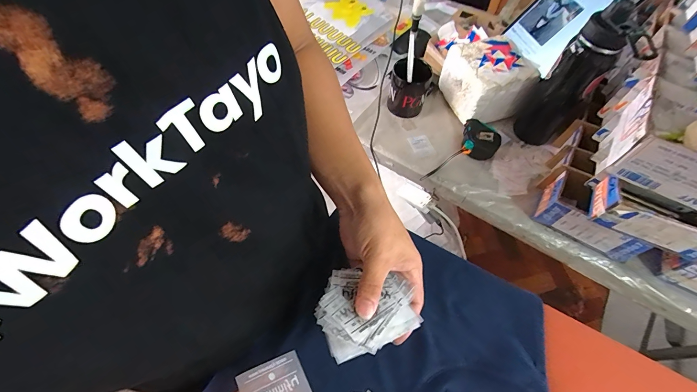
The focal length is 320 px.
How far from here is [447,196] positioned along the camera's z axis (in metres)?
0.66

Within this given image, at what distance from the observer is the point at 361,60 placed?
32.46 inches

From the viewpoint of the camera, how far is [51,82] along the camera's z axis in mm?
135

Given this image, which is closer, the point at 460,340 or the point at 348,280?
the point at 348,280

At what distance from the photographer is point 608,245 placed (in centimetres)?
54.9

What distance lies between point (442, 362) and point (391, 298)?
0.369 ft

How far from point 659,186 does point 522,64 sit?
339 millimetres

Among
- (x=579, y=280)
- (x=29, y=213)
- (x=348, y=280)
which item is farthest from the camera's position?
(x=579, y=280)

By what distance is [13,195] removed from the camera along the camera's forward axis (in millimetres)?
137

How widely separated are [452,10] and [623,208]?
77.3cm

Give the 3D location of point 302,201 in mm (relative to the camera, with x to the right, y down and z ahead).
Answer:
(-46, 6, 324)

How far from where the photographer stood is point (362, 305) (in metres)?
0.30

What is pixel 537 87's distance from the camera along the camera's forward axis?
68.8 centimetres

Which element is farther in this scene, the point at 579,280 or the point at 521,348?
the point at 579,280

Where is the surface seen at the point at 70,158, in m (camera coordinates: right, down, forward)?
(-0.128, -0.017, 0.150)

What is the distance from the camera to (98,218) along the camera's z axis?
0.17 metres

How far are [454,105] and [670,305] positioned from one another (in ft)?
1.73

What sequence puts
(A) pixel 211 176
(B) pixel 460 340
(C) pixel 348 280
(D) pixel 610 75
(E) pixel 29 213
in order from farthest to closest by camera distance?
1. (D) pixel 610 75
2. (B) pixel 460 340
3. (C) pixel 348 280
4. (A) pixel 211 176
5. (E) pixel 29 213

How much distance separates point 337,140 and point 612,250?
527mm

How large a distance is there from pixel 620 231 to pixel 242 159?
0.58 metres

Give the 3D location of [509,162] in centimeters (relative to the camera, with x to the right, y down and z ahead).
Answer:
(33.9, -7.1, 68.2)

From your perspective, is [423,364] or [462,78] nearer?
[423,364]

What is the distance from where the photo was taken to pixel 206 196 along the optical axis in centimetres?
21.7
